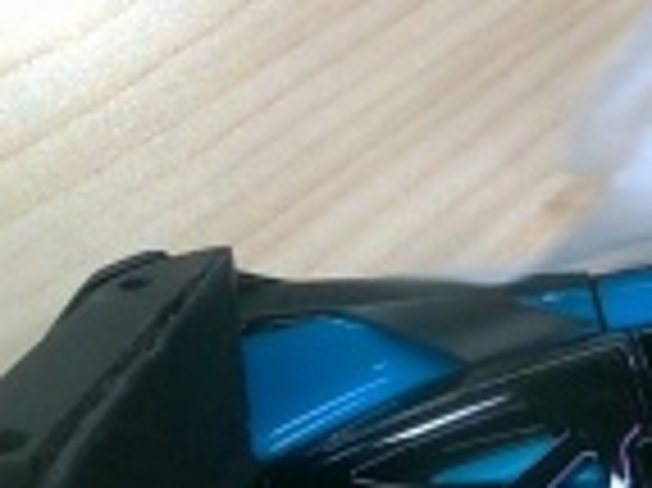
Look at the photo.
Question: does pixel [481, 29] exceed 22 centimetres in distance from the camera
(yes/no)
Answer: No

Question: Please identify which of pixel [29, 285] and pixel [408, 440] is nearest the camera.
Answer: Pixel [408, 440]

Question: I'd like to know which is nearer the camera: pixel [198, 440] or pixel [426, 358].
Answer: Pixel [198, 440]

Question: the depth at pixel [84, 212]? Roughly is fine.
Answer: ~15 centimetres

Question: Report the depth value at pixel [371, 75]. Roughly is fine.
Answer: ~16 centimetres

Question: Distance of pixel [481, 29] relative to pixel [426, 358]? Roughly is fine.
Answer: ~8 centimetres

